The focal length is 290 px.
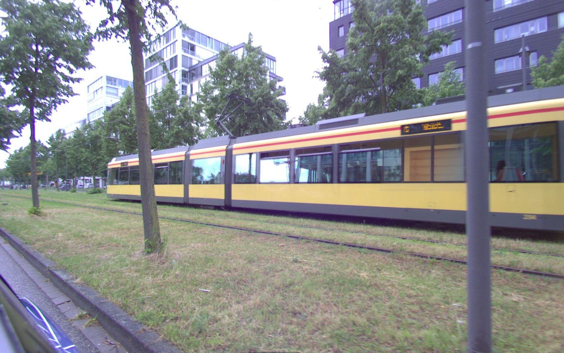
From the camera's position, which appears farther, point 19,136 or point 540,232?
point 19,136

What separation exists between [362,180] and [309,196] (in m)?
2.02

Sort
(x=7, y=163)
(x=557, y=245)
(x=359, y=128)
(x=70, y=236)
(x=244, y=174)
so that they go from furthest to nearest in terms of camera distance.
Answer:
(x=7, y=163)
(x=244, y=174)
(x=359, y=128)
(x=70, y=236)
(x=557, y=245)

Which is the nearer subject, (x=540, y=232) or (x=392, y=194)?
(x=540, y=232)

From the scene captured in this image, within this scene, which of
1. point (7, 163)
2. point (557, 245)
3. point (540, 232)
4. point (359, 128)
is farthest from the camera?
point (7, 163)

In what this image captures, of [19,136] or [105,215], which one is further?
[19,136]

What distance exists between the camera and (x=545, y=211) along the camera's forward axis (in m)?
6.09

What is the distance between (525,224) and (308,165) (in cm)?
803

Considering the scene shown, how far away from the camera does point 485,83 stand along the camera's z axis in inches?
76.0

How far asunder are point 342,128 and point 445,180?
3.45 meters

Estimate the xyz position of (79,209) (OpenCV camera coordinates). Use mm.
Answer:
(-11073, 1822, 16341)

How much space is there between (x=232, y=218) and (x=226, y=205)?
2.31m

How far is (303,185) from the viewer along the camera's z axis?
33.5 ft

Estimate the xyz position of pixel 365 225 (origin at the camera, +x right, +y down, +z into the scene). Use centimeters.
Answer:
(258, 143, 856)

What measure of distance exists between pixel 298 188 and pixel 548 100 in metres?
6.79

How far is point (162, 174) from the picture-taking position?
1686 centimetres

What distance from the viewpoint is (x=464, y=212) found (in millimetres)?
7002

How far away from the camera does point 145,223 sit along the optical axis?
33.2 ft

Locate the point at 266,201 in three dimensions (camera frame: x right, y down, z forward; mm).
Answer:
(-441, 987, 11376)

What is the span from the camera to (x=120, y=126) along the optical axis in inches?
1206

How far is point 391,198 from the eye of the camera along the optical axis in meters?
8.21

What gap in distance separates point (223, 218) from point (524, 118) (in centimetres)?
903

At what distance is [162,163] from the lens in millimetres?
16911
